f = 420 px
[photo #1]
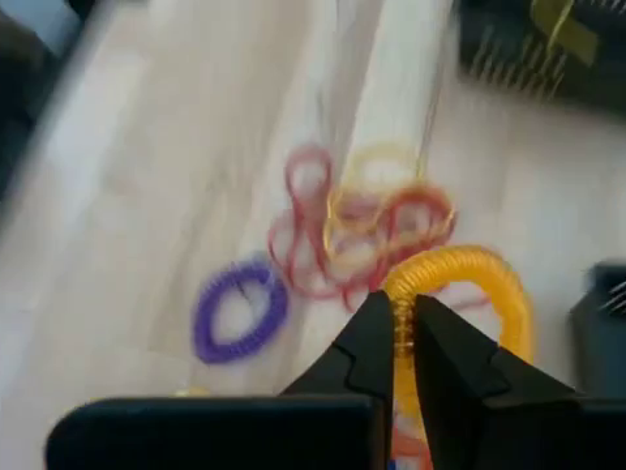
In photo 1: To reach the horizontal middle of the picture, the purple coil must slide right.
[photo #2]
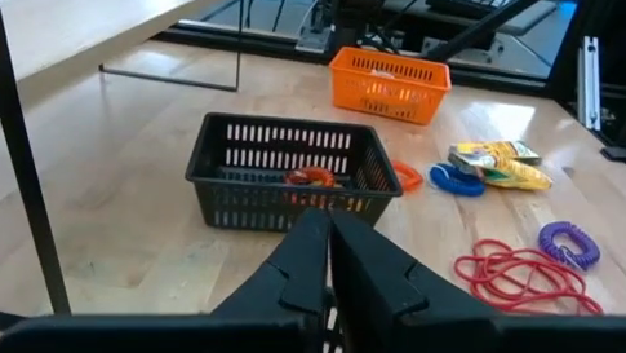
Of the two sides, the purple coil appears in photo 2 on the right.
